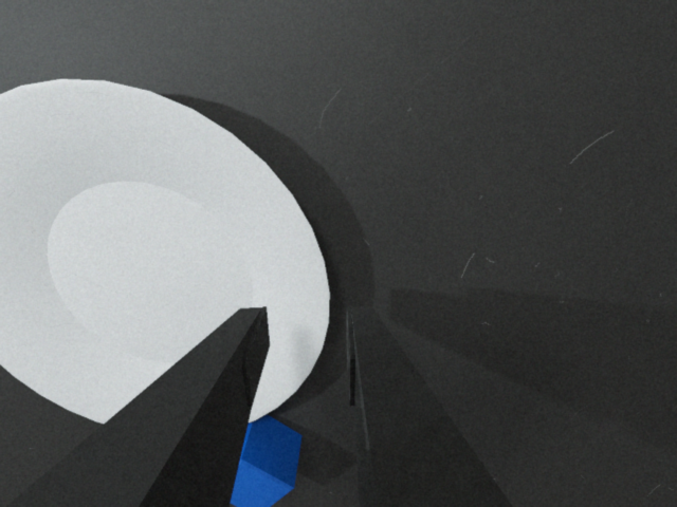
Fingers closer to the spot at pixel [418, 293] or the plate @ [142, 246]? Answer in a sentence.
It's the spot at pixel [418, 293].
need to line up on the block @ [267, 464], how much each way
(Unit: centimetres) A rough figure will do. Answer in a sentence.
Move 3 cm left and 10 cm down to align with the block @ [267, 464].
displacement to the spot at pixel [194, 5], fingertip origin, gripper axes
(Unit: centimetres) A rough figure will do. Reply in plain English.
To get to the spot at pixel [194, 5]: 4 cm left, 11 cm up and 5 cm forward.
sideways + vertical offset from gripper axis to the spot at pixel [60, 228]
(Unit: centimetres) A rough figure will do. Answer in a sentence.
Move 11 cm left and 2 cm up.
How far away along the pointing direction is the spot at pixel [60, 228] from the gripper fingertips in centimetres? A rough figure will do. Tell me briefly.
5 cm.
